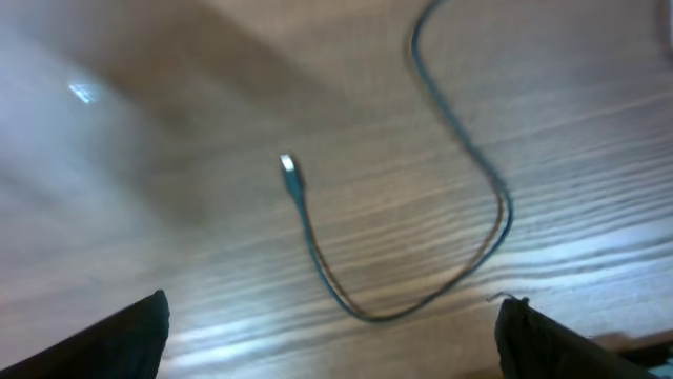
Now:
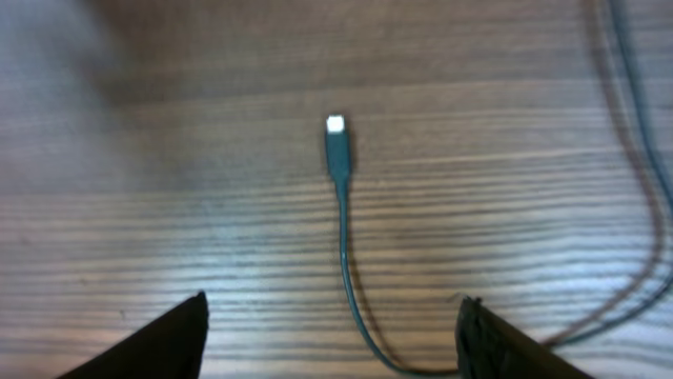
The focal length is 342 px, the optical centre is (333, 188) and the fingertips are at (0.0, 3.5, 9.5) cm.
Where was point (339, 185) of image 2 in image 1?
[297, 200]
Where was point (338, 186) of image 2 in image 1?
[297, 201]
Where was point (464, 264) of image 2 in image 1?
[388, 236]
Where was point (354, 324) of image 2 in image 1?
[328, 294]
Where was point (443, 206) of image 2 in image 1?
[366, 203]
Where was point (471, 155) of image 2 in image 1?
[374, 168]
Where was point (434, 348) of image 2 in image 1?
[385, 299]
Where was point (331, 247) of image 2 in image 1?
[301, 243]
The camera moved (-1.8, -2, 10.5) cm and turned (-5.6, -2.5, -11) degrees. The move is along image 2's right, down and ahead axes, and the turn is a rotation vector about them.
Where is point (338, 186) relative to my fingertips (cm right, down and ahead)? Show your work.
Same point in image 1: (297, 201)
Lens distortion: small, but the point shifts too little to triangulate reliably
Depth by eye ≈ 17.7 cm
Right of the camera = (x - centre x) × depth / focal length = (338 - 333) × 17.7 / 342 = 0.3 cm
Down from the camera = (y - centre y) × depth / focal length = (186 - 188) × 17.7 / 342 = -0.1 cm
From the fingertips = (right, down, depth) - fingertips = (0.3, -0.1, 17.7) - (0.0, 3.5, 9.5) = (0.3, -3.6, 8.2) cm
Between the fingers? no
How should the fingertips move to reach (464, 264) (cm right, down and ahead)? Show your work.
Same point in image 1: (388, 236)
Lens distortion: small
Corrected for the turn = (388, 236) rotated by (5.6, 2.5, 11) degrees = (396, 214)
Shift in x = 396 - 464 = -68 px
Pixels from centre = 396 - 333 = 63 px
Depth = (focal length × move right - pixels from centre × move ahead) / shift = (342 × (-1.8) - 63 × 10.5) / (-68) = (-615.6 - 661.5) / (-68) = -1277.1 / (-68) = 18.8 cm
Right of the camera = (x - centre x) × depth / focal length = (464 - 333) × 18.8 / 342 = 7.2 cm
Down from the camera = (y - centre y) × depth / focal length = (264 - 188) × 18.8 / 342 = 4.2 cm
From the fingertips = (right, down, depth) - fingertips = (7.2, 4.2, 18.8) - (0.0, 3.5, 9.5) = (7.2, 0.7, 9.3) cm
Between the fingers? no
